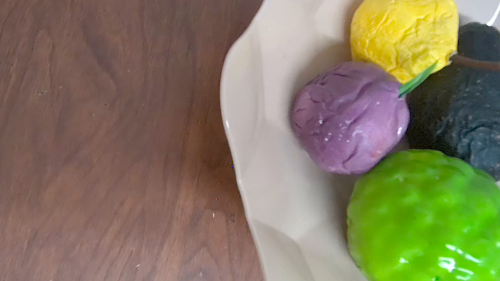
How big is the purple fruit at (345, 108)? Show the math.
Real size ≈ 5.3 cm
Edges: (319, 75), (383, 157)
Size in the image = sqrt((383 - 319)^2 + (157 - 75)^2) = 104 px
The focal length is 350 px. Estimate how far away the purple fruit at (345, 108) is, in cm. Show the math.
Distance = focal length * real size / size in the image = 350 * 5.3 / 104 = 17.8 cm
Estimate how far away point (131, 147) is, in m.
0.202
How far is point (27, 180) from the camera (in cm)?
18.7
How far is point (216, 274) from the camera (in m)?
0.209
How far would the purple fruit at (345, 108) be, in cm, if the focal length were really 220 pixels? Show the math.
Distance = focal length * real size / size in the image = 220 * 5.3 / 104 = 11.2 cm
